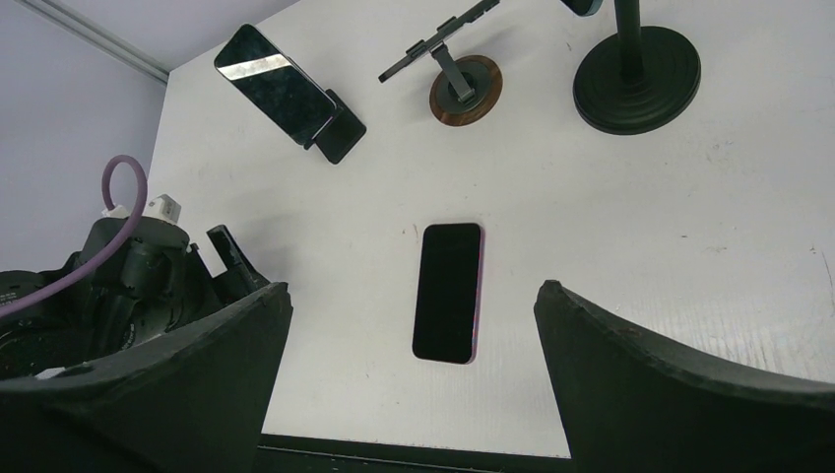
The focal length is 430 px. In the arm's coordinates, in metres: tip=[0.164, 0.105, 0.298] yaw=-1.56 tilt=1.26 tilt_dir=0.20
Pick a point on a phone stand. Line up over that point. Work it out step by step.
Phone stand: pixel (639, 73)
Spot straight below the gripper: (570, 348)
Error right in the picture ≈ 0.095 m
Error up in the picture ≈ 0.248 m
Picture right, in the arm's axes = (cos(yaw), sin(yaw)) = (cos(-1.56), sin(-1.56)) = (0.011, -1.000)
Picture up, in the arm's axes = (-sin(yaw), cos(yaw)) = (1.000, 0.011)
Move = error right · picture right + error up · picture up = 0.095 · (0.011, -1.000) + 0.248 · (1.000, 0.011) = (0.249, -0.092) m
Goal = tip + move = (0.164, 0.105) + (0.249, -0.092) = (0.413, 0.013) m
Distance to move = √(0.249² + (-0.092)²) = 0.265 m
Already lined up (within 0.02 m)? 0.265 ≥ 0.02, so no
